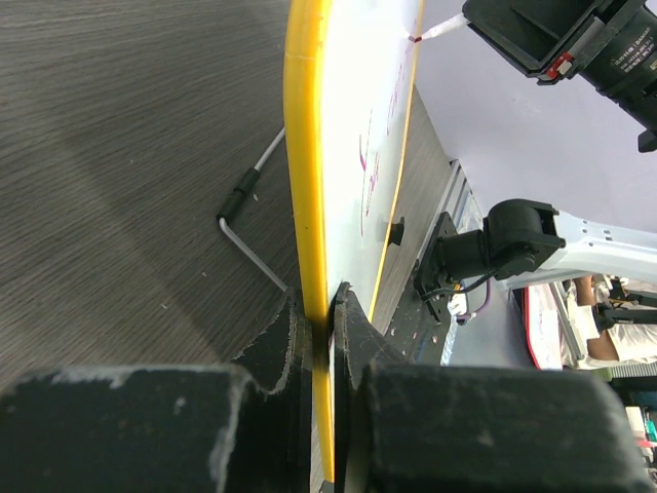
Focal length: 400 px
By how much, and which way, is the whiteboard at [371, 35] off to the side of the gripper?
Right 2 centimetres
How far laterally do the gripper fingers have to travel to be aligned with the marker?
Right 11 centimetres
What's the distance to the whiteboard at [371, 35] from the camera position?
Approximately 13 centimetres
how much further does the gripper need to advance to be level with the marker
Approximately 27 centimetres
